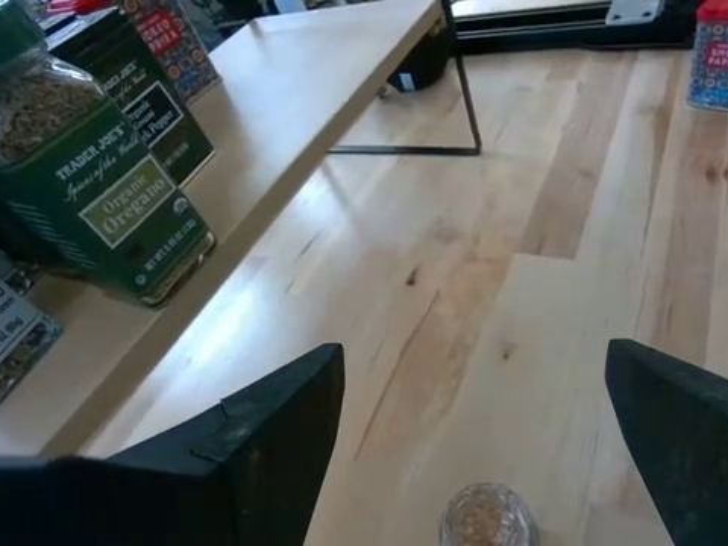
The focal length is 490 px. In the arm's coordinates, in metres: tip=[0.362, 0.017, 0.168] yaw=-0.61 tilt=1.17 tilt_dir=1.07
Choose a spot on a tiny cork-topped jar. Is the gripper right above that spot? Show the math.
Tiny cork-topped jar: pixel (483, 517)
Spot straight below the gripper: below the picture
Error right in the picture ≈ -0.016 m
Error up in the picture ≈ 0.009 m
Picture right, in the arm's axes = (cos(yaw), sin(yaw)) = (cos(-0.61), sin(-0.61)) = (0.820, -0.573)
Picture up, in the arm's axes = (-sin(yaw), cos(yaw)) = (0.573, 0.820)
Move = error right * picture right + error up * picture up = -0.016 * (0.820, -0.573) + 0.009 * (0.573, 0.820) = (-0.008, 0.017) m
New position = tip + move = (0.362, 0.017) + (-0.008, 0.017) = (0.354, 0.034) m
Distance to move = sqrt((-0.008)^2 + 0.017^2) = 0.019 m
Lined up (within 0.02 m)? 0.019 < 0.02, so yes
